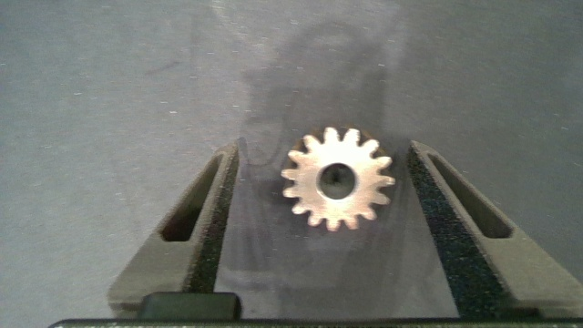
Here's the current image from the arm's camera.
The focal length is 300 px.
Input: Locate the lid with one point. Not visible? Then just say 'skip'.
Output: skip
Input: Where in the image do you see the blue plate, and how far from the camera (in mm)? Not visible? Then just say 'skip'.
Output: skip
Input: Find a gear. Give the pixel, then the depth in mm. Not visible? Then just say 'skip'.
Output: 339,179, 122 mm
